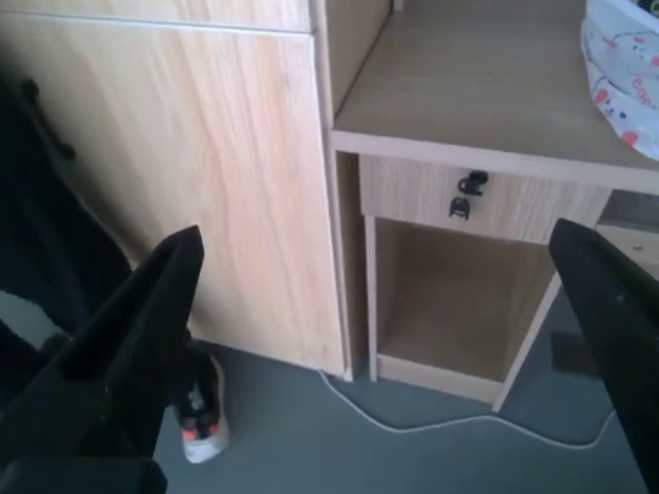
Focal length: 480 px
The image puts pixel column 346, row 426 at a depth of 1034 mm.
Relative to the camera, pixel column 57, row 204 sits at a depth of 715 mm.
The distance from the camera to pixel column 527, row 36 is 672 mm.
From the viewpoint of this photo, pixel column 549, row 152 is 513 mm away.
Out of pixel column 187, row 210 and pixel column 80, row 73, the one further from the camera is pixel column 187, row 210.
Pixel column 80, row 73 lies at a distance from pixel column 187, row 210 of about 240 mm.
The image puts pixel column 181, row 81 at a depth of 574 mm.
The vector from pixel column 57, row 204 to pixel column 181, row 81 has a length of 303 mm.
